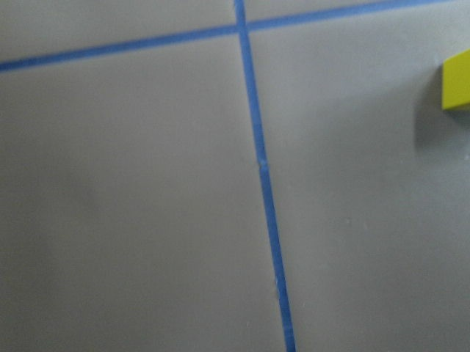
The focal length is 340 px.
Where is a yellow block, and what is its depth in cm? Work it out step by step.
Pixel: (457, 87)
Endpoints: (455, 55), (455, 110)
Span in the image = 110 - 55 = 55 px
Physical span ~ 5.2 cm
Depth = focal length * physical span / span in the image = 340 * 5.2 / 55 = 32.1 cm
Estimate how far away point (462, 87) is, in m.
0.313
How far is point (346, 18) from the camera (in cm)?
33.8
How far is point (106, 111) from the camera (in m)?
0.339
